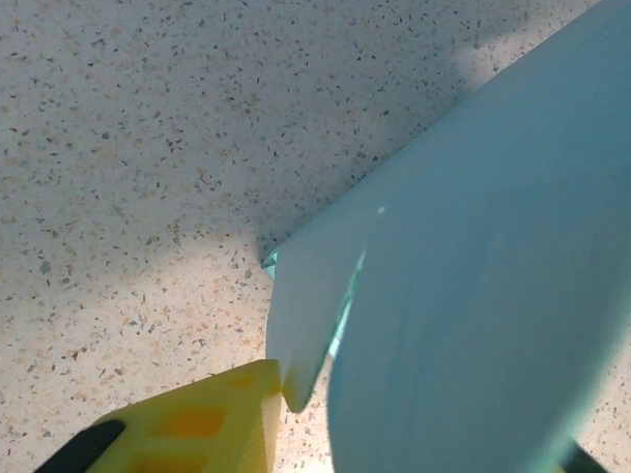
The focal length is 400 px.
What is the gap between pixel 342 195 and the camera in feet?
0.671

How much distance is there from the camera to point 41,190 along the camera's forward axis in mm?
173

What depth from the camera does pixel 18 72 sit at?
17.5cm

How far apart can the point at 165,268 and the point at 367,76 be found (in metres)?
0.142

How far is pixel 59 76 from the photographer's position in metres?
0.179

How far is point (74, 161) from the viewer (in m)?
0.177

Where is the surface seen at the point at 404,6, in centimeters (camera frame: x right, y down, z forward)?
(5.0, -12.9, 22.3)

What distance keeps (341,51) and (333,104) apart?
30mm

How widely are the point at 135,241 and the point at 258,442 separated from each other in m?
0.135

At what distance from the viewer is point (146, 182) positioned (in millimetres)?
184

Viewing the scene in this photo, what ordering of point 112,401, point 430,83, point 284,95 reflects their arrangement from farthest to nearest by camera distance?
point 430,83, point 284,95, point 112,401

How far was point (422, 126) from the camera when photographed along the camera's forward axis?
219 mm

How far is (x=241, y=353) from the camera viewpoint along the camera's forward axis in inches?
7.36

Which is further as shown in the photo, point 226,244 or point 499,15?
point 499,15

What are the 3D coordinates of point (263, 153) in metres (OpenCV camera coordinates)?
(-0.025, -0.041, 0.197)

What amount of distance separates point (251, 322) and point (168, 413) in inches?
4.76

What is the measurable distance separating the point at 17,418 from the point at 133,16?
0.183 m

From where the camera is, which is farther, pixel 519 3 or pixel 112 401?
pixel 519 3

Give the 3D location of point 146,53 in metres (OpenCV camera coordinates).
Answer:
(-0.080, -0.086, 0.188)

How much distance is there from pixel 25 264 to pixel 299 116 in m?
0.140

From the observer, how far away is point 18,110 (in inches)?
6.83

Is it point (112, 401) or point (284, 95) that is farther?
point (284, 95)

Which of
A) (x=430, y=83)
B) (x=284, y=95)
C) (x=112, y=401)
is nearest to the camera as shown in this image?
(x=112, y=401)
